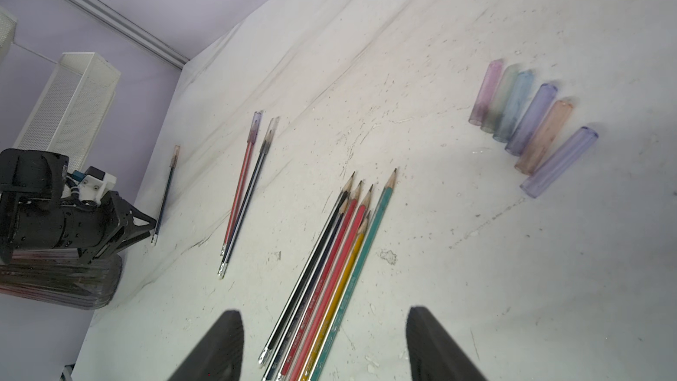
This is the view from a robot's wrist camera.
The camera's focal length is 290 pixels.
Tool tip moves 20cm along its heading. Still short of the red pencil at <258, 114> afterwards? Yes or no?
yes
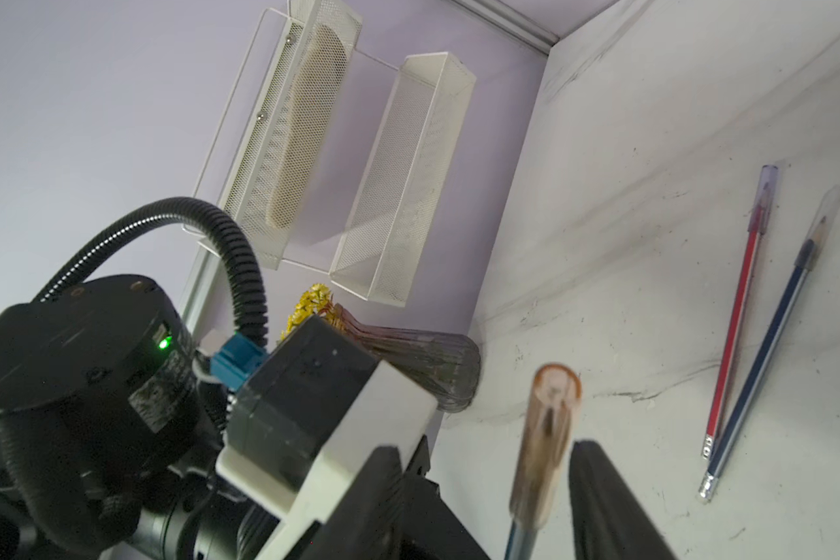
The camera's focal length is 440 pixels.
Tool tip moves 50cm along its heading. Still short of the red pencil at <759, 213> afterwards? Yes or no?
no
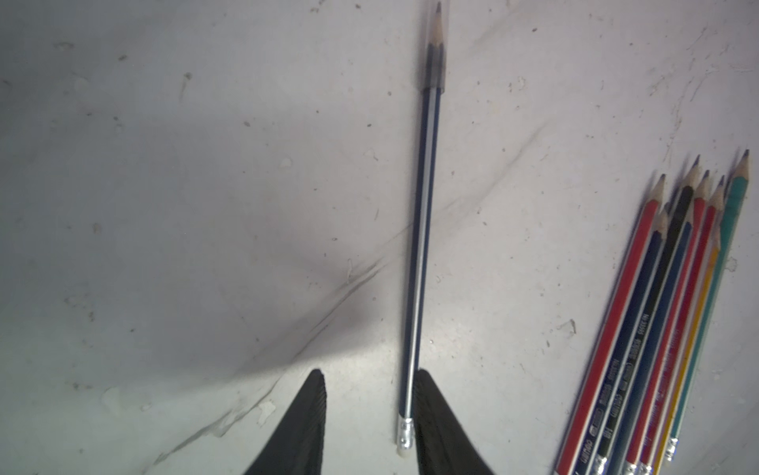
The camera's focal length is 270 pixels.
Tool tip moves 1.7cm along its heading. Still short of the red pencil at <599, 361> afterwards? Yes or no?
yes
